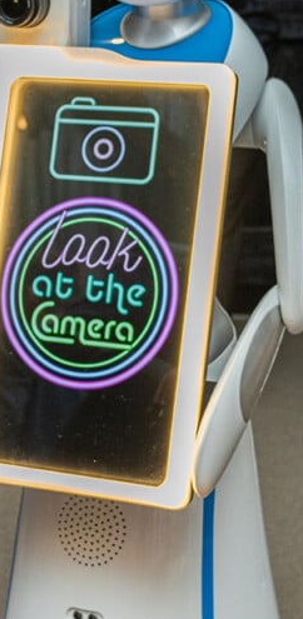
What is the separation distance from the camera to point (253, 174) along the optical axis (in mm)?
3395

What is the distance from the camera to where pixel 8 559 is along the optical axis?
7.97ft

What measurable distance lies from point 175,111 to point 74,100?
0.12m

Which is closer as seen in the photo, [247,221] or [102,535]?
[102,535]

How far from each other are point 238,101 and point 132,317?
0.29 metres

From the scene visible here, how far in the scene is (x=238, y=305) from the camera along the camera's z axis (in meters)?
4.37

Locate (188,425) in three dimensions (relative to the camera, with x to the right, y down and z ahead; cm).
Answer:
(4, 13, 128)

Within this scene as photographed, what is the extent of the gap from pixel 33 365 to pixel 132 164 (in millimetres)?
253

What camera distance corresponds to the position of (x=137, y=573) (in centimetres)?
141

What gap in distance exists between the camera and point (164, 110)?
1.30 meters

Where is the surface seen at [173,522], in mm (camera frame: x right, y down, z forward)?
(27, 258, 1418)

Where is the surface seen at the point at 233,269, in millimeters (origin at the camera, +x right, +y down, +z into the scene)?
(231, -113, 3290)

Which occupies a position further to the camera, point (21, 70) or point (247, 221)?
point (247, 221)

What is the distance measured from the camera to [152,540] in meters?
1.41

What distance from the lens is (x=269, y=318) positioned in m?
1.40

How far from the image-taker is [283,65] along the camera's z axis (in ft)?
14.1

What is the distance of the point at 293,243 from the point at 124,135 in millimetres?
238

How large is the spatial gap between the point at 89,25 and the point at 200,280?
1.18 ft

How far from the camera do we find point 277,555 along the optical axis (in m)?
2.48

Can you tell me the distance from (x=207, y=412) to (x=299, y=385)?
7.53 ft
